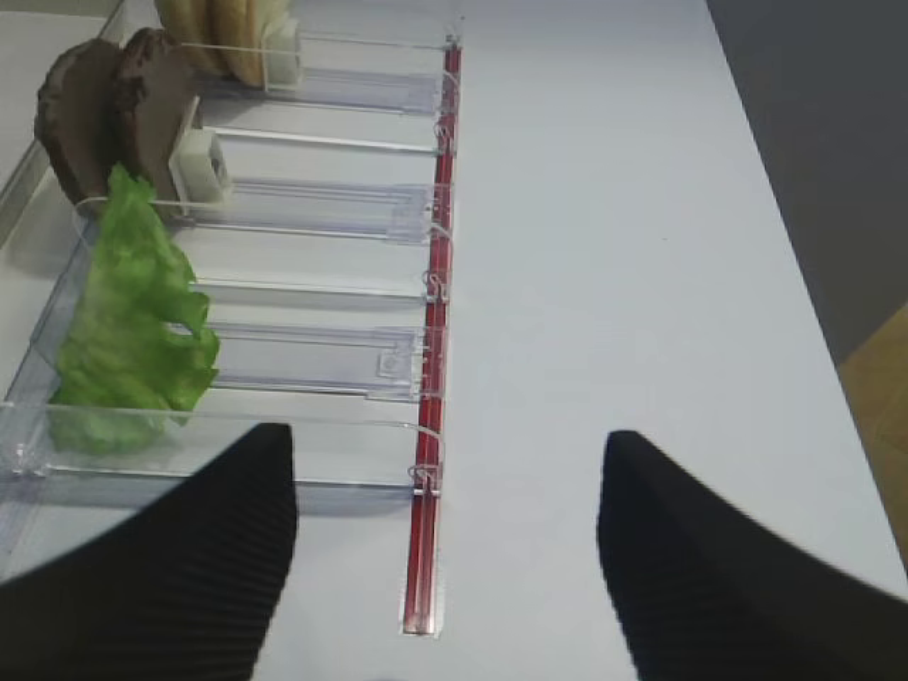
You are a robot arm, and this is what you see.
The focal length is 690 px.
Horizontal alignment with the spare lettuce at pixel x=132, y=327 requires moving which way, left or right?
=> Left
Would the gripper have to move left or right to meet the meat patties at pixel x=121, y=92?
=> Left
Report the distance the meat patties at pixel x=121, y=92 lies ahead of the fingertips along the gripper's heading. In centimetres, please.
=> Approximately 22.0 centimetres
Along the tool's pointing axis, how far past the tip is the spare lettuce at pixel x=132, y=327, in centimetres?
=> Approximately 14.5 centimetres
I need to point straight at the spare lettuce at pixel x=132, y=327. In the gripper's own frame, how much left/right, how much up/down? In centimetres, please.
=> Left: 12.4 centimetres, down: 3.3 centimetres
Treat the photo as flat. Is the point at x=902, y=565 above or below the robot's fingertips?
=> Below
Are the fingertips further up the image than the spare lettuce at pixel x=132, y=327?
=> No
